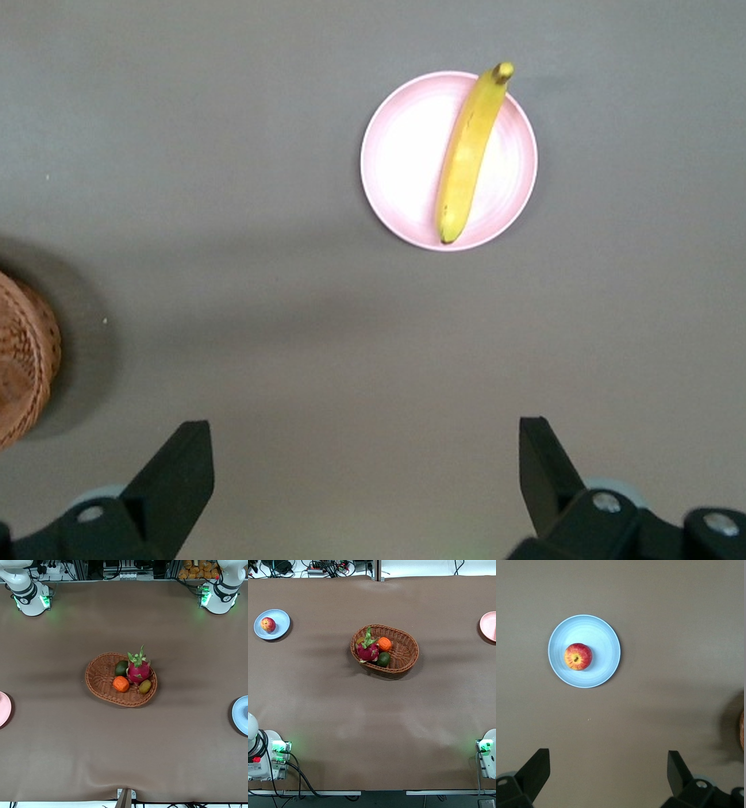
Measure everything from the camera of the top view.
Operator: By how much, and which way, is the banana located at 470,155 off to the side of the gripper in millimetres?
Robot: Right 89 mm.
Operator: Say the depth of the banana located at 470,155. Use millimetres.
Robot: 556 mm.
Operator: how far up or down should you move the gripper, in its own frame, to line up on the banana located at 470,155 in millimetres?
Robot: Up 101 mm.
